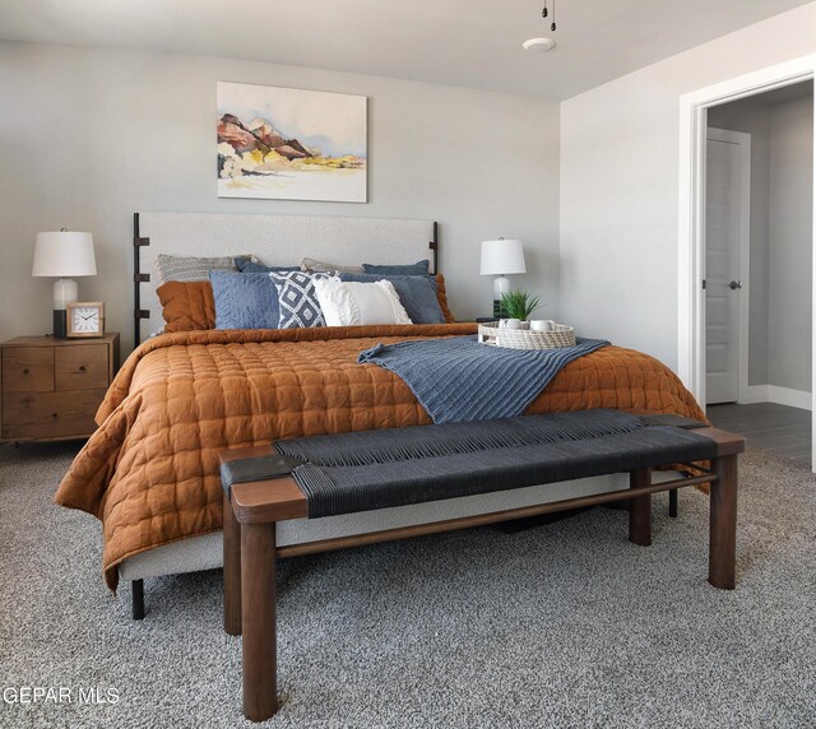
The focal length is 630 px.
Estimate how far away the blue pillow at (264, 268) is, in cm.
373.4
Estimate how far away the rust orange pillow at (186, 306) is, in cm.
341.6
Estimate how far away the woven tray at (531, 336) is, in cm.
249.8
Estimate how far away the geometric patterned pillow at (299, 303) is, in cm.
321.5
